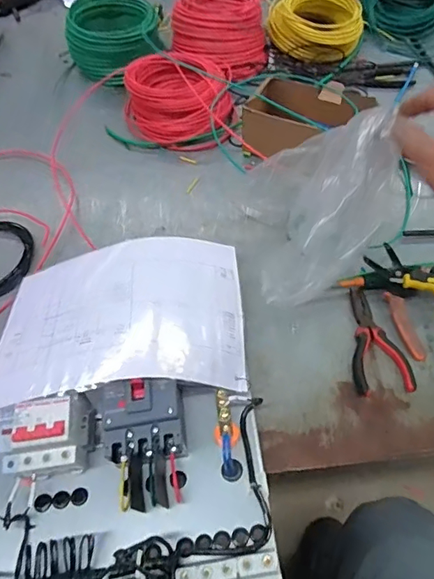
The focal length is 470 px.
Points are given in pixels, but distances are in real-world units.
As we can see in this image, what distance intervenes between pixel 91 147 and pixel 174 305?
1.326ft

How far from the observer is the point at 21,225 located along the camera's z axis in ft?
2.322

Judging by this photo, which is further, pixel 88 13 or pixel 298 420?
pixel 88 13

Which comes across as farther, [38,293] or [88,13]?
[88,13]

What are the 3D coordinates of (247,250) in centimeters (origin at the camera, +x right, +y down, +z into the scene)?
(4.4, -5.7, 67.4)

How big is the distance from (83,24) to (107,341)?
0.685m

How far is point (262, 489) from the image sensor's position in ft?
1.586

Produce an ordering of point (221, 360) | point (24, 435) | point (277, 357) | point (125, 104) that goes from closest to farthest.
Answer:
1. point (24, 435)
2. point (221, 360)
3. point (277, 357)
4. point (125, 104)

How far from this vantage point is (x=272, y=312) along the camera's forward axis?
2.001ft

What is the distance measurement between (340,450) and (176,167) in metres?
0.507

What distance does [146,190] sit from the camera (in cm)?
75.7

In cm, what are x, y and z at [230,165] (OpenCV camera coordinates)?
(2.3, -19.9, 75.2)

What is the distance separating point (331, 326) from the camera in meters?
0.596

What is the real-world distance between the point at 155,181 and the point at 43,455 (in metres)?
0.451

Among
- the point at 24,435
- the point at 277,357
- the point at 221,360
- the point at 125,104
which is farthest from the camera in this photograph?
the point at 125,104

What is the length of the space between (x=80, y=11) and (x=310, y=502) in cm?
110.2

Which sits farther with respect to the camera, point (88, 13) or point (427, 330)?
point (88, 13)

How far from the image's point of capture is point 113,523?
49.5 centimetres

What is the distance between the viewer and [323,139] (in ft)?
1.752

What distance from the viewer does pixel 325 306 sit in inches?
24.02

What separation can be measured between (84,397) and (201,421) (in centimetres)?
13.1

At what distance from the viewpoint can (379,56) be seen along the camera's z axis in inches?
37.09

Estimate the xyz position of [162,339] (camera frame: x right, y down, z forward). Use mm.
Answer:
(-58, 53, 512)
